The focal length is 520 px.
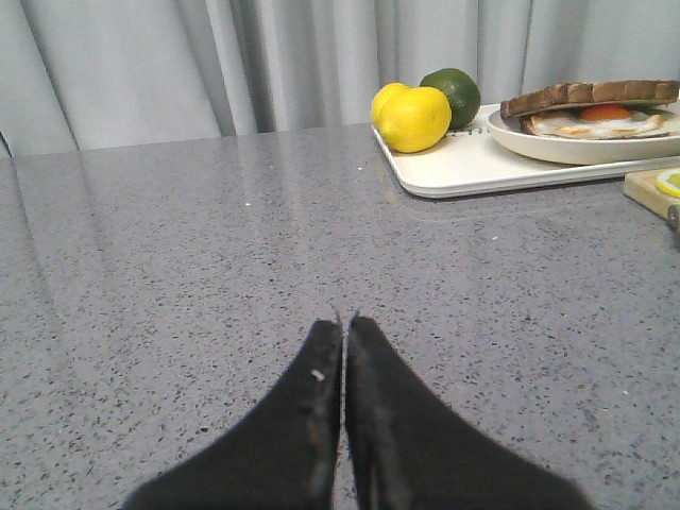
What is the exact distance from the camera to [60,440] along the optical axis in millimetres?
219

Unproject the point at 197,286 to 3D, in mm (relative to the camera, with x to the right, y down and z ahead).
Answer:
(-90, 35, 328)

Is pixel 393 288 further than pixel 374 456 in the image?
Yes

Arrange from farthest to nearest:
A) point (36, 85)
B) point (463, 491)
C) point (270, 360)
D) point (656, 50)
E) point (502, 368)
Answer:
point (656, 50) > point (36, 85) > point (270, 360) > point (502, 368) > point (463, 491)

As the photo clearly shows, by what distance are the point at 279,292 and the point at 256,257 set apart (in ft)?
0.18

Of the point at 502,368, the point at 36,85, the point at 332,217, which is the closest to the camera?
the point at 502,368

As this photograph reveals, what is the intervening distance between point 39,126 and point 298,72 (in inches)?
13.41

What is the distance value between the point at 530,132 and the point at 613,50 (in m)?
0.34

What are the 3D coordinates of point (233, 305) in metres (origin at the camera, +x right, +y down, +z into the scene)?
(-0.062, 0.043, 0.302)

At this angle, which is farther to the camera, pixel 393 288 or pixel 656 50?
pixel 656 50

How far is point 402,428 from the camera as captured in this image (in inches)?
2.85

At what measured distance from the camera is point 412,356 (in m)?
0.24

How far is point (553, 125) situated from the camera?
0.48m

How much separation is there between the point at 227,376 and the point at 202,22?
1.800ft

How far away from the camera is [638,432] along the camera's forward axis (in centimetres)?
19.3

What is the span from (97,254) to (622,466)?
355 mm

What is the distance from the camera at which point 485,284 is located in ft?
0.96

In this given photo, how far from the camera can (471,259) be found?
0.32 metres

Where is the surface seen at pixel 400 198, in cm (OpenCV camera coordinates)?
(4.9, -2.8, 43.2)

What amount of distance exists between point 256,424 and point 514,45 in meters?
0.70

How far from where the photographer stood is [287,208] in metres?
0.43

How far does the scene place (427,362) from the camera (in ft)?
0.77

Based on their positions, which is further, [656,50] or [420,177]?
[656,50]
